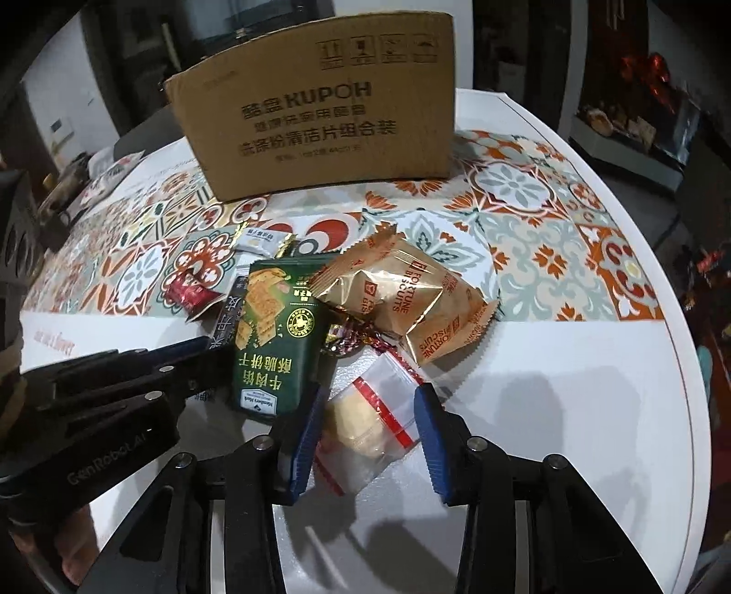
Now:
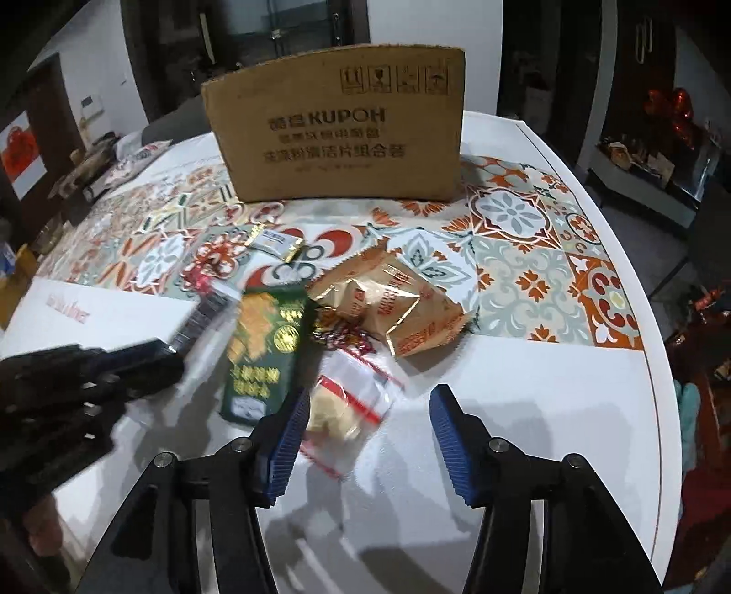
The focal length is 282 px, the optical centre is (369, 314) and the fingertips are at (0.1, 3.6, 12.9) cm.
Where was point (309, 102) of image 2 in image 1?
[284, 83]
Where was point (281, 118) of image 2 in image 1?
[254, 104]
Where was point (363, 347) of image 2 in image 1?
[380, 346]
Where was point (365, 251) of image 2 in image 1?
[369, 237]
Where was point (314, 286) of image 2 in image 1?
[315, 281]
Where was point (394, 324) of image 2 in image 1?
[414, 322]
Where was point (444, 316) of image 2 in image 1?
[468, 309]
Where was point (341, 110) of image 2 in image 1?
[321, 88]
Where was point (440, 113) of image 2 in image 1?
[431, 82]
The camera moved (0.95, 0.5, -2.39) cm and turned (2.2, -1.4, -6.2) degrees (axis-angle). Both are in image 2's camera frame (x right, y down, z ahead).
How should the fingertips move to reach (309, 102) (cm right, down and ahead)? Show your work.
Match in image 1: (284, 83)
Lens distortion: too large to triangulate
Depth: about 17.9 cm
Right of the camera: about -5.0 cm
Down from the camera: about -17.5 cm
From the fingertips = (right, down, depth) - fingertips = (-5.0, -17.5, 17.9) - (0.1, 3.6, 12.9) = (-5.1, -21.1, 5.0) cm
Between the fingers? no
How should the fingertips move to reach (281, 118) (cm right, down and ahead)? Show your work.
Match in image 1: (254, 104)
Lens distortion: too large to triangulate
Depth: about 19.3 cm
Right of the camera: about -7.7 cm
Down from the camera: about -17.1 cm
From the fingertips = (right, down, depth) - fingertips = (-7.7, -17.1, 19.3) - (0.1, 3.6, 12.9) = (-7.8, -20.7, 6.4) cm
Between the fingers? no
